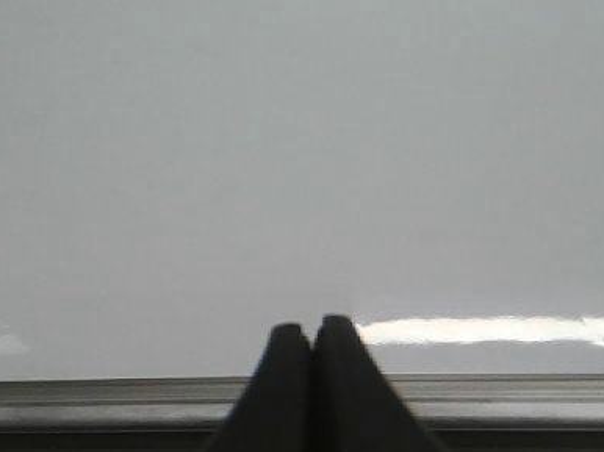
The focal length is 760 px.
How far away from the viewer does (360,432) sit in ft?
0.274

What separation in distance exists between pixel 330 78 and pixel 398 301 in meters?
0.104

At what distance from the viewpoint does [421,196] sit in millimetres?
332

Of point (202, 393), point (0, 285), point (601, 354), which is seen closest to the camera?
point (601, 354)

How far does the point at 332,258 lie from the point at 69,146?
14.0 centimetres

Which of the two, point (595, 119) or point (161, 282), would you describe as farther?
point (161, 282)

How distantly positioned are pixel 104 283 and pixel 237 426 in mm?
282

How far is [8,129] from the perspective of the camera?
1.237 ft

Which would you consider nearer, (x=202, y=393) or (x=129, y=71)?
(x=202, y=393)

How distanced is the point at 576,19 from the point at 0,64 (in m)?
0.275

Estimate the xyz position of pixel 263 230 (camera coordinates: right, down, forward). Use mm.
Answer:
(-17, 2, 344)

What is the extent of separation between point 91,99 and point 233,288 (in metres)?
0.117

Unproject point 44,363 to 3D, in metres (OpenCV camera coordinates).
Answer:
(-0.116, 0.061, 0.354)

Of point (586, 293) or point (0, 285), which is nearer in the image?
point (586, 293)

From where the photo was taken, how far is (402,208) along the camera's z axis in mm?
333

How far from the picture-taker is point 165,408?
1.101 feet

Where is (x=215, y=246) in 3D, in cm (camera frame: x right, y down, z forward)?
(-3.9, 0.9, 34.8)

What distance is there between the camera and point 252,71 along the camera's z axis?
353mm

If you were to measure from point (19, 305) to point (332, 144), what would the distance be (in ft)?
0.533

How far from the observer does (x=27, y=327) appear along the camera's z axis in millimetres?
359

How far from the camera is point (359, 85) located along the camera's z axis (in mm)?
342

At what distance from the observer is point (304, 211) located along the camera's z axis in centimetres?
34.1

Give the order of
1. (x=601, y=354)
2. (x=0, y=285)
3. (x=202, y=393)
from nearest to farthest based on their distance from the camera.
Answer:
(x=601, y=354) → (x=202, y=393) → (x=0, y=285)
